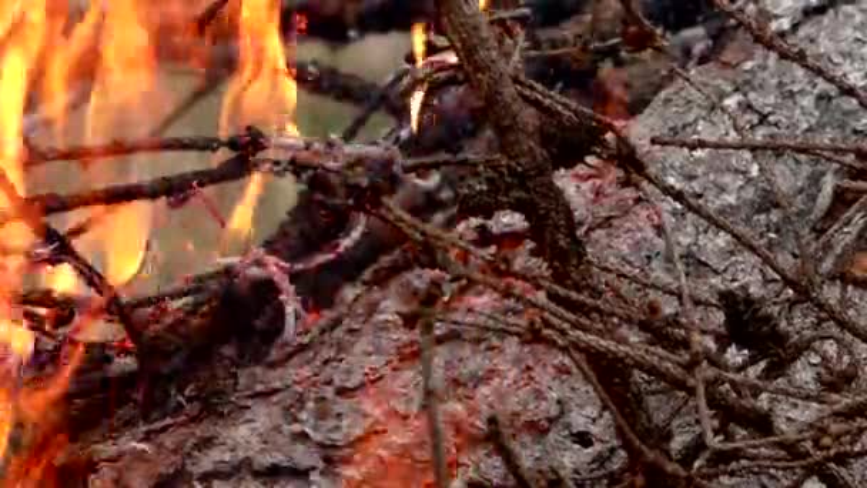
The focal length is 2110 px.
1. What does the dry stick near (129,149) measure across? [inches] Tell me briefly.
I'd estimate 0.3 inches.
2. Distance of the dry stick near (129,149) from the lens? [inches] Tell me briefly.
Roughly 39.9 inches from the viewpoint.
